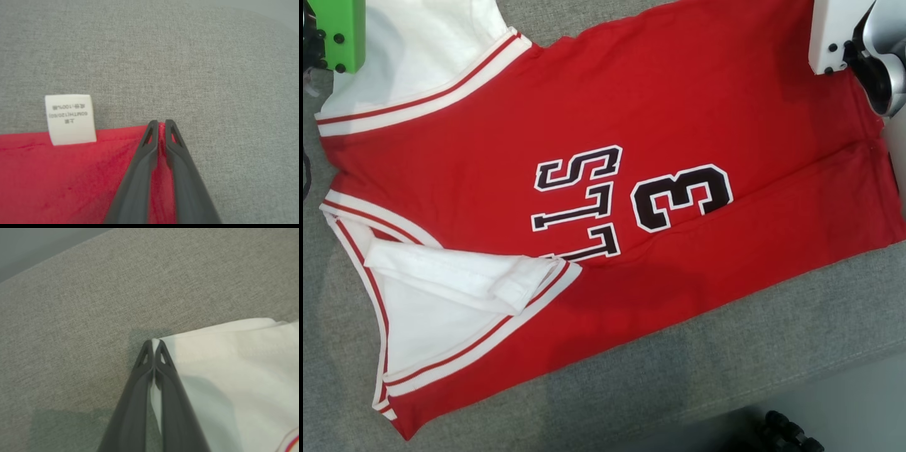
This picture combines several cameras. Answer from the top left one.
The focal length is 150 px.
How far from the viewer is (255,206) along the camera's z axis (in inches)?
4.58

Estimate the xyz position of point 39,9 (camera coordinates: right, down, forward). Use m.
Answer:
(-0.107, -0.100, 0.148)

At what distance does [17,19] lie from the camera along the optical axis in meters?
0.139

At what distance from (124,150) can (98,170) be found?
0.067 ft

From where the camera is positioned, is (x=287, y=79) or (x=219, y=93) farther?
(x=287, y=79)

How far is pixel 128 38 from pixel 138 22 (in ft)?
0.085

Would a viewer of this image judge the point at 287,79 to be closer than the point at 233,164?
No

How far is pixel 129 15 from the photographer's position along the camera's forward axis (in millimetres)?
161

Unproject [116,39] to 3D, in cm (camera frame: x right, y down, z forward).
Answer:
(-3.1, -6.7, 14.5)

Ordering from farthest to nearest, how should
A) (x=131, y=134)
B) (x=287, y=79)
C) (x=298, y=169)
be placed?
(x=287, y=79)
(x=298, y=169)
(x=131, y=134)

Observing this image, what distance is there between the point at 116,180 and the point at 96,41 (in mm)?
119

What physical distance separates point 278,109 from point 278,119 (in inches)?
0.45

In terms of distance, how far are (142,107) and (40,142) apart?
0.073 meters

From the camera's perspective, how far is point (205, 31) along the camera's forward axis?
168 millimetres

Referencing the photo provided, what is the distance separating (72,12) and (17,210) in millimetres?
169

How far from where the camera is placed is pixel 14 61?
123 millimetres

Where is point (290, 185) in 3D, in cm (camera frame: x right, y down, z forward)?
(12.6, 6.6, 12.7)

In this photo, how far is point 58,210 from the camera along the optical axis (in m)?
0.093

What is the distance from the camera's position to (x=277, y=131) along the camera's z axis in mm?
142

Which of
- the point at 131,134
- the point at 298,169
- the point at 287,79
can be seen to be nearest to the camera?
the point at 131,134

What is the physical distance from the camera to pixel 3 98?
111 mm

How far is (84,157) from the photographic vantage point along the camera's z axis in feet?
0.339
